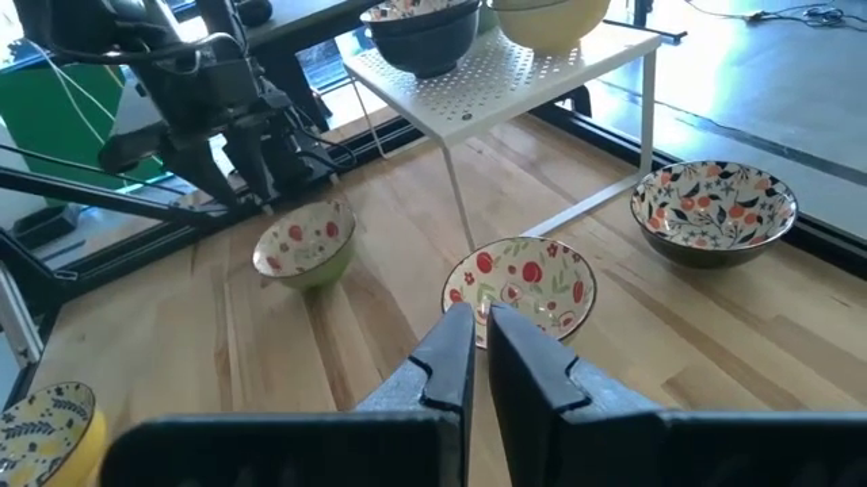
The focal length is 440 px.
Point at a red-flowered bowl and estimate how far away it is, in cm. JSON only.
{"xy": [529, 272], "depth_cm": 39.6}
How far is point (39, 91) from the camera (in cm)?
258.4
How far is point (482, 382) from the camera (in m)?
0.357
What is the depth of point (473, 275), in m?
0.391
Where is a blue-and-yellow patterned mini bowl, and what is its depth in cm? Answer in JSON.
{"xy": [52, 425], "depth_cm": 40.1}
